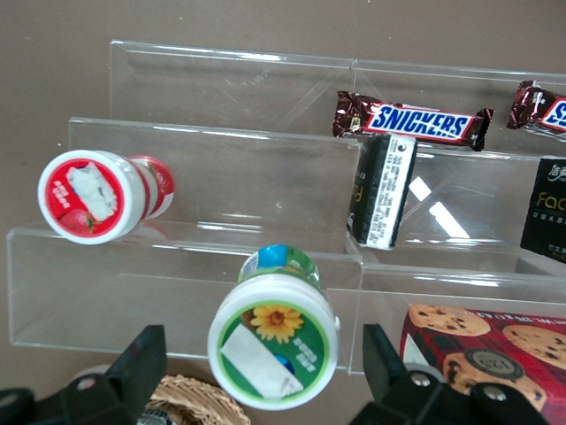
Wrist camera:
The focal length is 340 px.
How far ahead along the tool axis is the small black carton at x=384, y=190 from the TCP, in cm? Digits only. 7.4
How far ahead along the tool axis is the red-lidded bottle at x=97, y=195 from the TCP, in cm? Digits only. 4.4
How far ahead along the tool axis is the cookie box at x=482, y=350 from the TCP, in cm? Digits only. 1.5
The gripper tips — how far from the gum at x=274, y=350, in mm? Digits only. 17
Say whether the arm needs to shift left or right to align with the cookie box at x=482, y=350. right
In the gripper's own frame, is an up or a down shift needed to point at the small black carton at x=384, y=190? up
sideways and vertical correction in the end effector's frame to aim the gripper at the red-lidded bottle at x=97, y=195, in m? 0.098 left, 0.058 up
